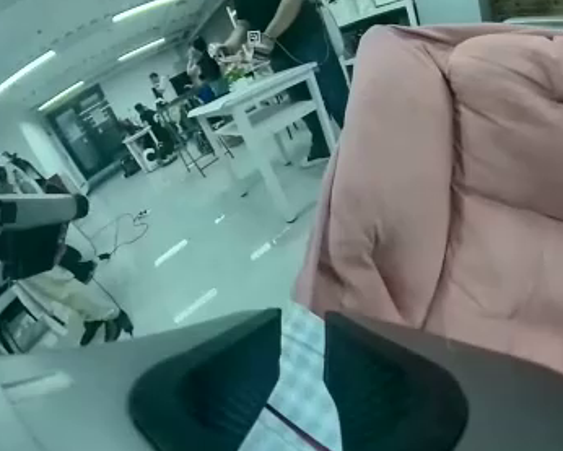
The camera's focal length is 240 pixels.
farther from viewpoint the surface at <292, 199> vs the surface at <192, 204> ... the surface at <192, 204>
the surface at <409, 41> distance to camera ... 0.24 metres
est. distance the surface at <292, 199> to the surface at <192, 204> ... 1.11 metres
measured depth of the surface at <275, 297> ... 1.14 metres
the surface at <228, 189> ↔ the surface at <275, 297> distance ... 1.36 metres
